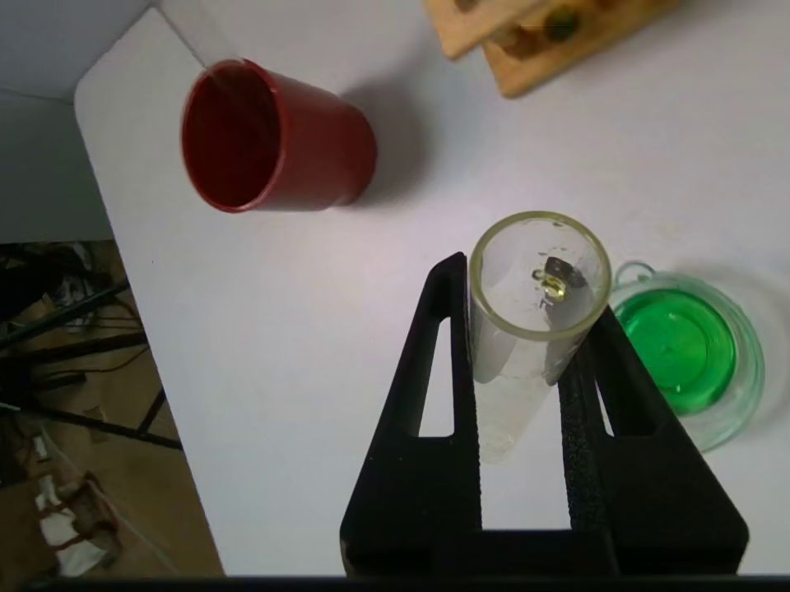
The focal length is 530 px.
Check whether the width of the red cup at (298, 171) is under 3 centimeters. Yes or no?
No
